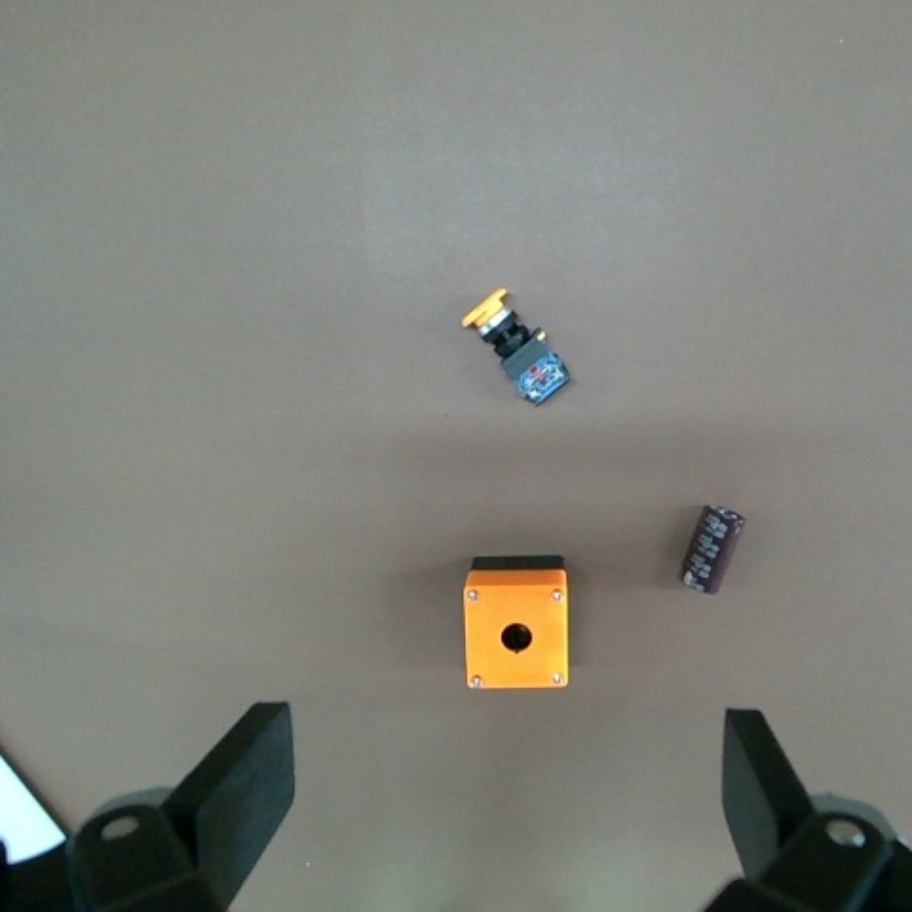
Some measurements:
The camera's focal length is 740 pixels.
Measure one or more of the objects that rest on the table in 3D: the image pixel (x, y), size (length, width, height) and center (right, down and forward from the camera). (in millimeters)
1. orange box: [515, 608], [82, 71, 61], [46, 119, 549] mm
2. black cylindrical capacitor: [711, 548], [66, 28, 30], [191, 69, 537] mm

